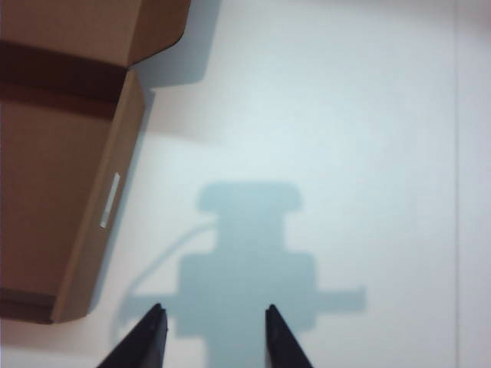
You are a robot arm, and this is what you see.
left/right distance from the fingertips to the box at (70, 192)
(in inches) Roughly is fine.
6 in left.
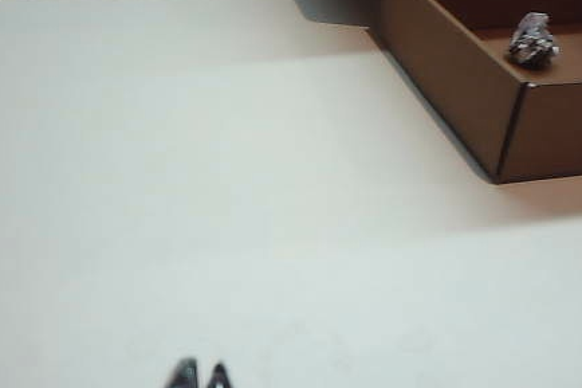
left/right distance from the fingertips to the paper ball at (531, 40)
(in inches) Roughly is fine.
8 in right.
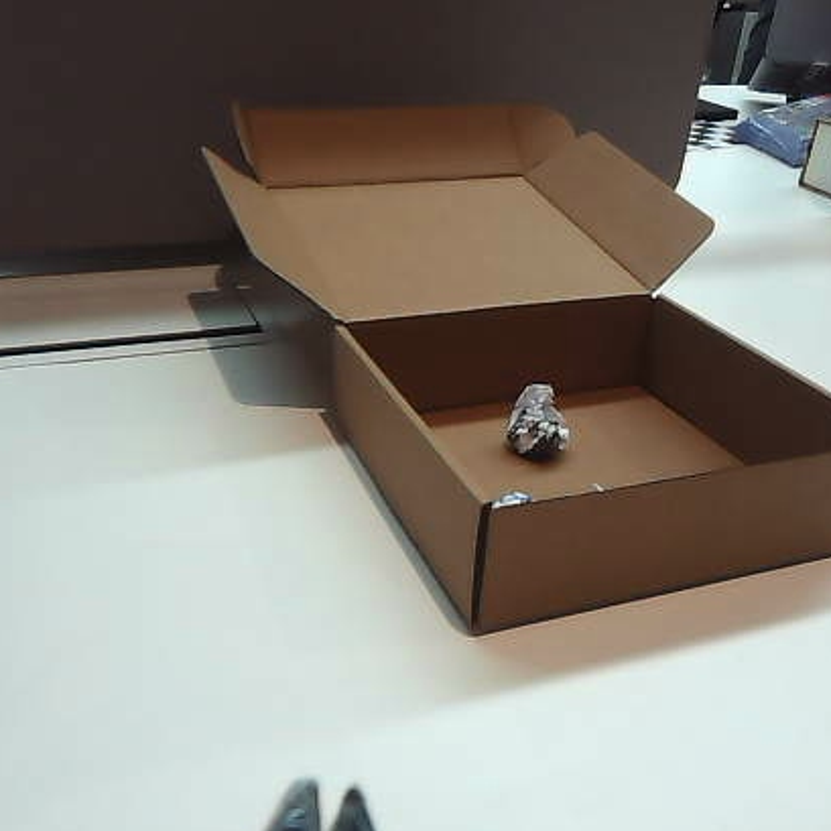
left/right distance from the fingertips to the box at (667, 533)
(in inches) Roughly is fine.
4 in right.
